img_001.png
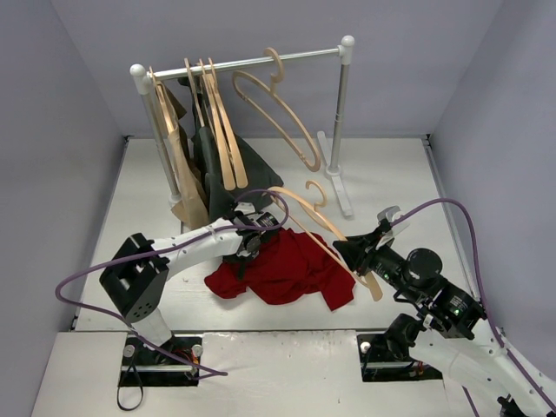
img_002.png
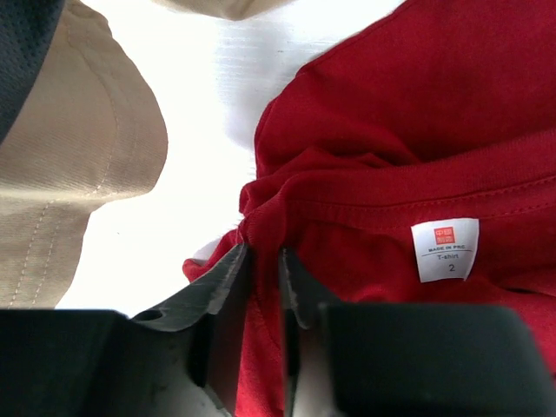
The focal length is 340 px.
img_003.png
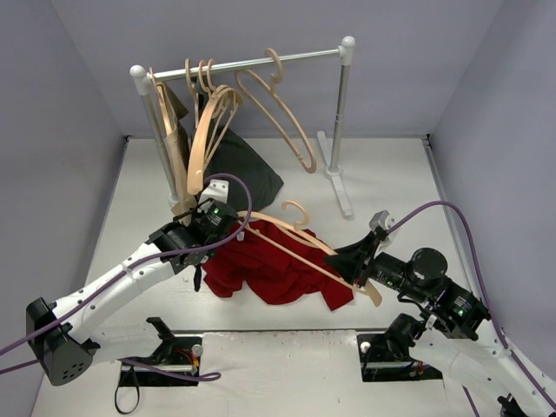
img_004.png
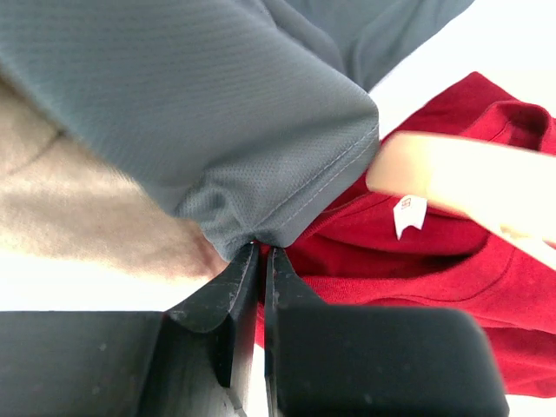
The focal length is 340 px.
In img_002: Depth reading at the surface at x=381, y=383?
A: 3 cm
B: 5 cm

A

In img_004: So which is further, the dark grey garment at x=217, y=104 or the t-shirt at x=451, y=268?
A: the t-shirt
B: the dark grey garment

A

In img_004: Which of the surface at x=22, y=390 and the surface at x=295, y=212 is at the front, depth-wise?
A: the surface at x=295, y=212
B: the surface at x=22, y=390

B

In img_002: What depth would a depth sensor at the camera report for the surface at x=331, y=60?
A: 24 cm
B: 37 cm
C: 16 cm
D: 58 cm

C

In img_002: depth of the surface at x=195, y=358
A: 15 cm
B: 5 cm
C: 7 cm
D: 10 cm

C

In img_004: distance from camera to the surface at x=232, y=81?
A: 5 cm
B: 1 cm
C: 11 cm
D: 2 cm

C

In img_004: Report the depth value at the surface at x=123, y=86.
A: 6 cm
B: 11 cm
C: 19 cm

B

